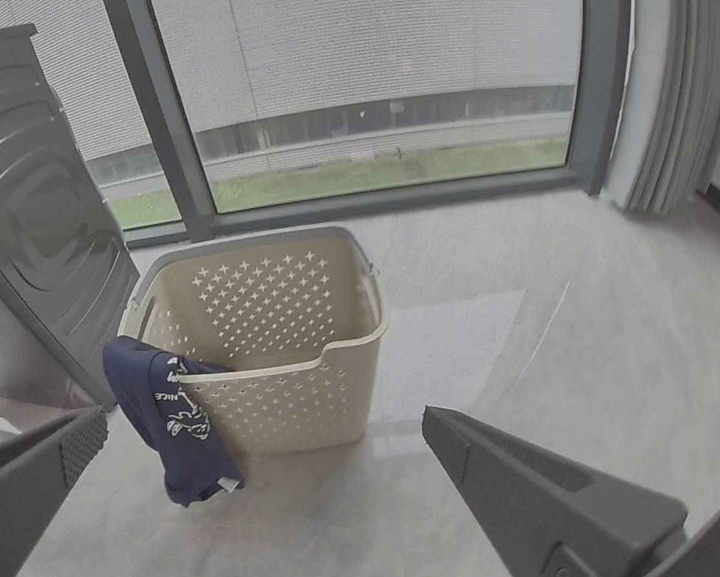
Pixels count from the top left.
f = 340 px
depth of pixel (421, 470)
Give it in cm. 62.1cm
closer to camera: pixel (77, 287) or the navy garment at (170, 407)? the navy garment at (170, 407)
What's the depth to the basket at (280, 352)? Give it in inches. 31.0in
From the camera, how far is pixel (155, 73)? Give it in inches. 27.8in
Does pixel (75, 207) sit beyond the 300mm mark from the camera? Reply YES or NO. YES
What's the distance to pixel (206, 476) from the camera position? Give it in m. 0.481m
